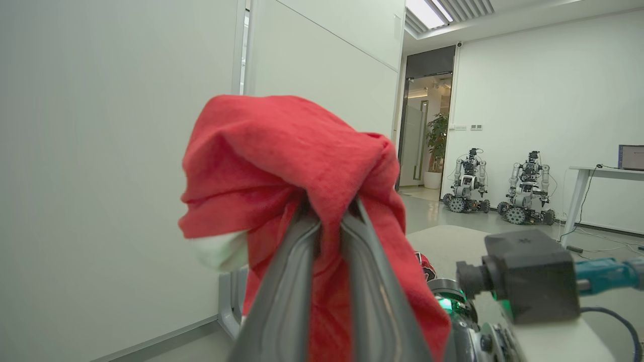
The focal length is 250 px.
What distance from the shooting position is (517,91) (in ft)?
11.219

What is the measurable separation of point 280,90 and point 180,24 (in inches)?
14.70

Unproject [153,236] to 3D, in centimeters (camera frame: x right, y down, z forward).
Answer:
(-48.7, 18.0, 69.7)

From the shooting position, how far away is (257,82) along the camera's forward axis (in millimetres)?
882

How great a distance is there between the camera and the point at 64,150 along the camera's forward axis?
53.9 centimetres

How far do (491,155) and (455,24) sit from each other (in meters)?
2.040

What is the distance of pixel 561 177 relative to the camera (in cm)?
305.4

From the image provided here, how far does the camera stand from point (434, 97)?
451.8 centimetres

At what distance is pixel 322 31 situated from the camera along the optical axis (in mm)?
1074

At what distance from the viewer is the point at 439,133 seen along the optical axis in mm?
4492

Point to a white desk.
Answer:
(603, 174)

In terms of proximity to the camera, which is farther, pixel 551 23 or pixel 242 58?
pixel 551 23

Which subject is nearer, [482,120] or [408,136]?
[482,120]

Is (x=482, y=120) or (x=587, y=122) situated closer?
(x=587, y=122)

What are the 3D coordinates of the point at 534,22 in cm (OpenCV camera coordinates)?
(286.8, -205.3, 317.0)

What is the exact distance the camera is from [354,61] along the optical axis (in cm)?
124.0

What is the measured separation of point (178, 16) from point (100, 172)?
0.473m

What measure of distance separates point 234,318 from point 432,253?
0.717m
